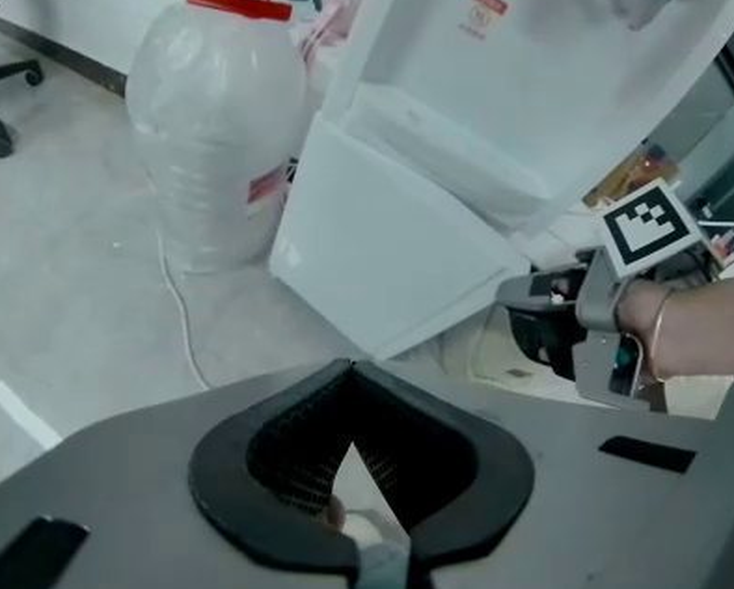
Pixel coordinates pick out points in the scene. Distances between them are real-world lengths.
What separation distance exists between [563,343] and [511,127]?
8.48 inches

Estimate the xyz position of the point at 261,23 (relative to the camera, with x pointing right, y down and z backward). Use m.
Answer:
(-0.114, -0.291, -0.203)

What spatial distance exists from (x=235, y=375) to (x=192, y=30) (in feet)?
1.689

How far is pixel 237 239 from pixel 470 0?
49.6 cm

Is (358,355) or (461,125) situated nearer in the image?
(461,125)

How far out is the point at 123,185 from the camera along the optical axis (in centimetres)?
49.5

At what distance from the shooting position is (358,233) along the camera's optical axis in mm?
376

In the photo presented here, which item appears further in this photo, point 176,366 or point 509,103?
point 176,366

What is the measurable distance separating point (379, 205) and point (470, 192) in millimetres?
108

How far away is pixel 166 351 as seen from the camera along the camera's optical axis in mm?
439

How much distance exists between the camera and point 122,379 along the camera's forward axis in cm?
38.6

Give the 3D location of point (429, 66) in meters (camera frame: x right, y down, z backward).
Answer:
(0.067, -0.218, -0.215)

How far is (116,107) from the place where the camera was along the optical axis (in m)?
0.544

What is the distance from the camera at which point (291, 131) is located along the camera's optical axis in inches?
13.65

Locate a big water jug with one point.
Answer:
(222, 133)

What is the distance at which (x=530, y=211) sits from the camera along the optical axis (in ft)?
0.944

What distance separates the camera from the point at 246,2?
0.511ft

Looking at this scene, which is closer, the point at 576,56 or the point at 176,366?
the point at 576,56
